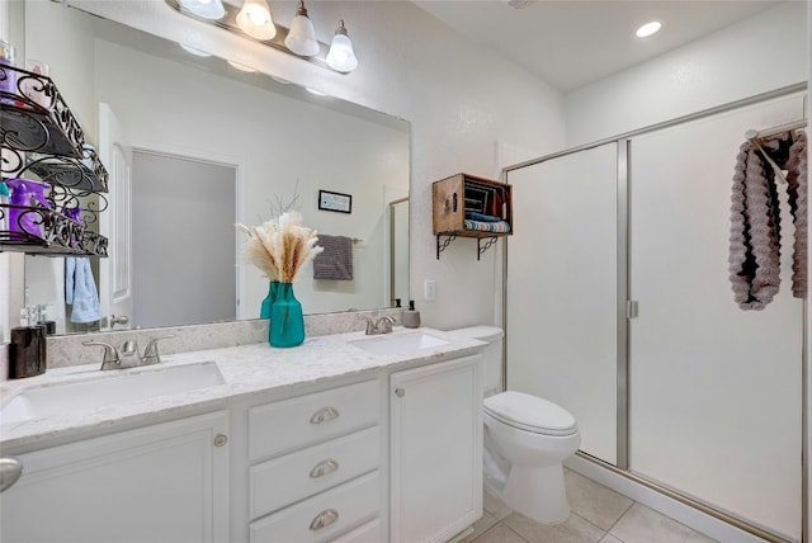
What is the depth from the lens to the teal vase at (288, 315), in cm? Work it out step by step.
Edge pixels: (286, 282), (285, 348)
True size parallel to the image plane ≈ 25.4 cm
Size in pixels = √((286 - 285)² + (348 - 282)²) = 66 px
Focal length ≈ 340 px
Depth = focal length · true size / size in pixels = 340 · 25.4 / 66 = 130.8 cm
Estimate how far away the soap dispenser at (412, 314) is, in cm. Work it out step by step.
Edge pixels: (411, 299), (411, 328)
True size parallel to the image plane ≈ 15.1 cm
Size in pixels = 328 - 299 = 29 px
Depth = focal length · true size / size in pixels = 340 · 15.1 / 29 = 177.0 cm
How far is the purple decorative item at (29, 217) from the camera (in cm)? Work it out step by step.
Edge pixels: (28, 179), (28, 235)
True size parallel to the image plane ≈ 13.2 cm
Size in pixels = 235 - 179 = 56 px
Depth = focal length · true size / size in pixels = 340 · 13.2 / 56 = 80.1 cm
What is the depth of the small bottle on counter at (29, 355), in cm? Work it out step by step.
Edge pixels: (27, 326), (27, 377)
True size parallel to the image plane ≈ 14.1 cm
Size in pixels = 377 - 326 = 51 px
Depth = focal length · true size / size in pixels = 340 · 14.1 / 51 = 94.0 cm
